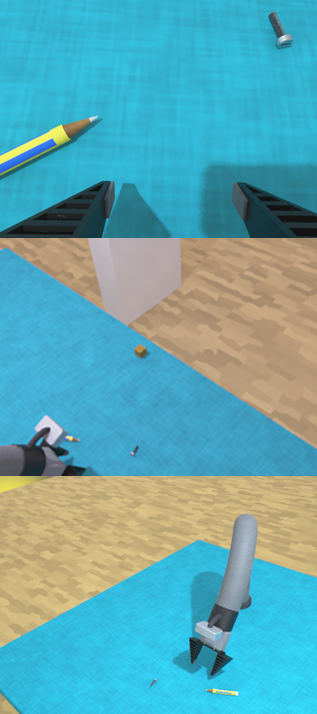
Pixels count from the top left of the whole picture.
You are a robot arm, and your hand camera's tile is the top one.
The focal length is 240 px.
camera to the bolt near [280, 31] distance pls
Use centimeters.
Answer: 18.1 cm.
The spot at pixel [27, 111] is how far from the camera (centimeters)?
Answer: 15.8 cm.
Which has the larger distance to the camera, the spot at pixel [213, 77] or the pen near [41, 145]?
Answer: The spot at pixel [213, 77].
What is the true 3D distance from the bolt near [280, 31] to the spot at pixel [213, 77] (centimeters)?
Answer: 6.3 cm.
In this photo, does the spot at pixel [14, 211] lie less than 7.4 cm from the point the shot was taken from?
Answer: No.
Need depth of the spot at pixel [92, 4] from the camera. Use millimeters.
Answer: 188 mm.
